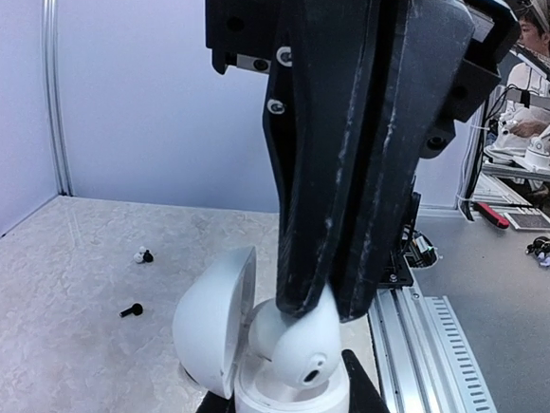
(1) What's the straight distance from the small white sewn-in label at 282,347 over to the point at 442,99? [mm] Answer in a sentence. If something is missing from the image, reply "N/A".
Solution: N/A
